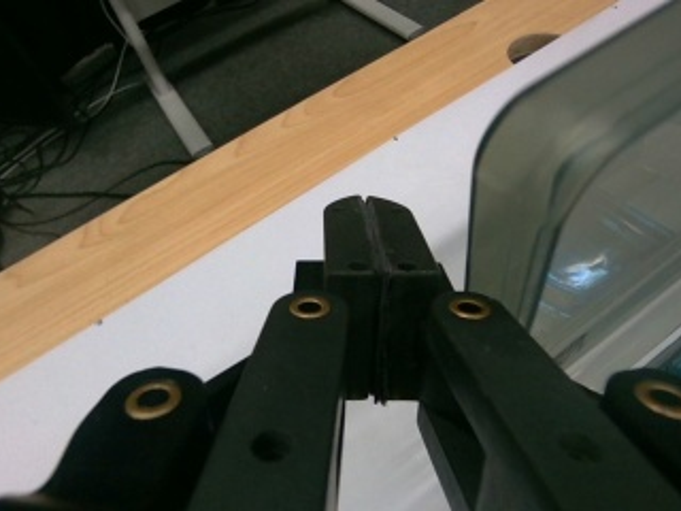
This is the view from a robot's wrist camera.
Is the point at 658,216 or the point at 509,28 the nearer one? point at 658,216
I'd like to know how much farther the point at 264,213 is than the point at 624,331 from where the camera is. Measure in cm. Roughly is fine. 10
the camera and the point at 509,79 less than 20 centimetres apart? no
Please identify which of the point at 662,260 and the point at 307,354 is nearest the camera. point at 307,354
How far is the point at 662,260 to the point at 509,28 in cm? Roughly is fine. 24
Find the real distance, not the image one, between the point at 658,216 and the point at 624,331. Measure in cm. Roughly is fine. 7
